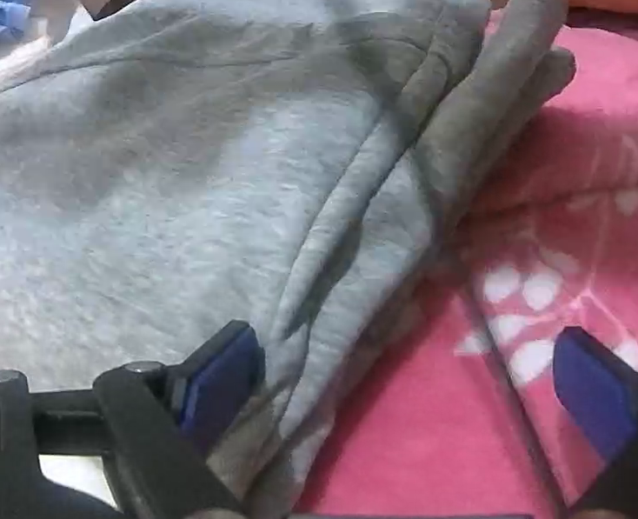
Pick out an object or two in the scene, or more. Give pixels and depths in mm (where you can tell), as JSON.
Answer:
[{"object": "folded grey garment", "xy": [159, 183], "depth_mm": 218}, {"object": "thin cable", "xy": [511, 401]}]

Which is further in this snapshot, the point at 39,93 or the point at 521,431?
the point at 39,93

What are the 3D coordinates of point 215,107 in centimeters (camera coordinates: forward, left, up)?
(23.3, 3.9, 5.5)

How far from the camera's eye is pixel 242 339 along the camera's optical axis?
131 millimetres

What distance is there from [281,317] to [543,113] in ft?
0.554

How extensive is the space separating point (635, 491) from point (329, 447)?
12.0 centimetres

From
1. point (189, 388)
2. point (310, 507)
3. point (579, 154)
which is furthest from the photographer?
point (579, 154)

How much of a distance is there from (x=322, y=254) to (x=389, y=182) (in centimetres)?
3.6

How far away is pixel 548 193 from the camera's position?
0.780ft

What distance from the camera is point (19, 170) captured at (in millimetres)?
238

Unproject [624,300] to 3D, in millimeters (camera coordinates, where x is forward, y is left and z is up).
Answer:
(197, -99, -15)

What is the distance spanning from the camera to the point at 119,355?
175 mm

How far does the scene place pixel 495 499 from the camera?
15.4 cm

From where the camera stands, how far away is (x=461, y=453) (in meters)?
0.168

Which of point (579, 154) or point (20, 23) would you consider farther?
point (20, 23)

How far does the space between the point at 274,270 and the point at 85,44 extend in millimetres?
169

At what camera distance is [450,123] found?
21.2cm

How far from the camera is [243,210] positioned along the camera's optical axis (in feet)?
0.648
